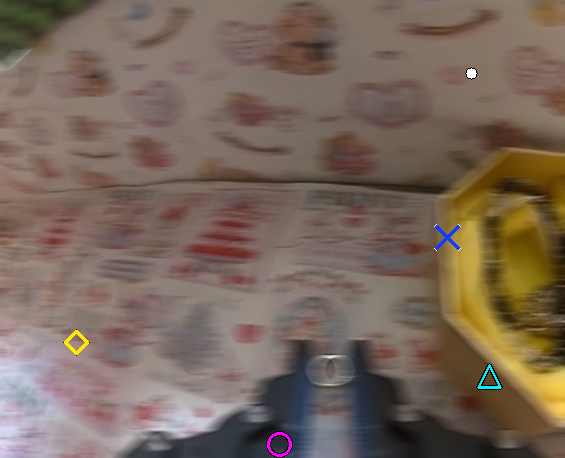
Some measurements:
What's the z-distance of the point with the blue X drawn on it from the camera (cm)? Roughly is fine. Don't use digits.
ten centimetres
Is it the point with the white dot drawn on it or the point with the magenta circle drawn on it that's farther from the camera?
the point with the white dot drawn on it
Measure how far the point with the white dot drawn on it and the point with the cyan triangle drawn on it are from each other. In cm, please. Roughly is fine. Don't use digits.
thirteen centimetres
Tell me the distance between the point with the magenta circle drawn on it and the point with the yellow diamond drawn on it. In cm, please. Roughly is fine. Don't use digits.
fifteen centimetres
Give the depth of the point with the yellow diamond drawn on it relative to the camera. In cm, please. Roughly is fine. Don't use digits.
sixteen centimetres
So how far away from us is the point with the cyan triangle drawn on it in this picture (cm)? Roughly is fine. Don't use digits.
eight centimetres
